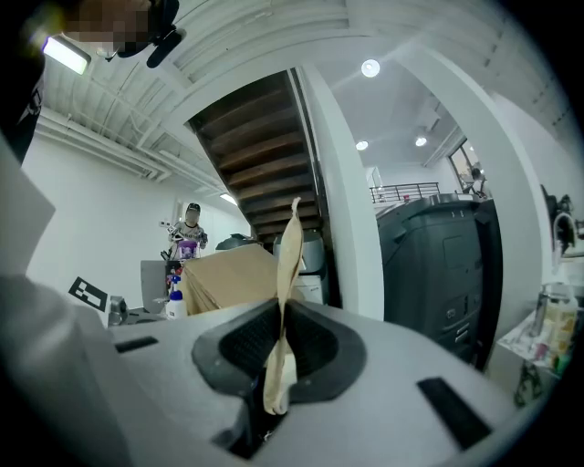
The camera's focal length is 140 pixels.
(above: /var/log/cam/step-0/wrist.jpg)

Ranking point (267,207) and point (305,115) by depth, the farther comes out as point (267,207).
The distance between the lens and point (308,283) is 87cm.
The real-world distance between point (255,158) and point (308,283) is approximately 156cm.
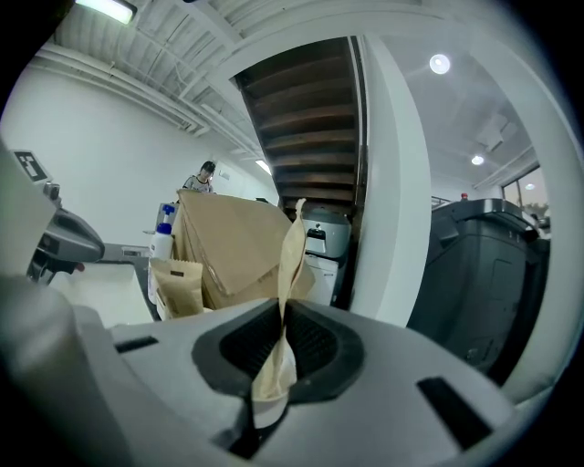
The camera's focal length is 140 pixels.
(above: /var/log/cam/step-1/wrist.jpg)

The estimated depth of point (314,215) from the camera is 121cm.
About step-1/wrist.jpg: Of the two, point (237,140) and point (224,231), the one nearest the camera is point (224,231).
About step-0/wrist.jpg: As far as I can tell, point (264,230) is 255cm from the camera.
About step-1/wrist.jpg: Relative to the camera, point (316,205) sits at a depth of 220cm.
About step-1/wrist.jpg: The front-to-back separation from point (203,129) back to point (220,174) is 83cm.
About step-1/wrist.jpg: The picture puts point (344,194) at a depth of 186cm.
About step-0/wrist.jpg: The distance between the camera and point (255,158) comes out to 159cm.
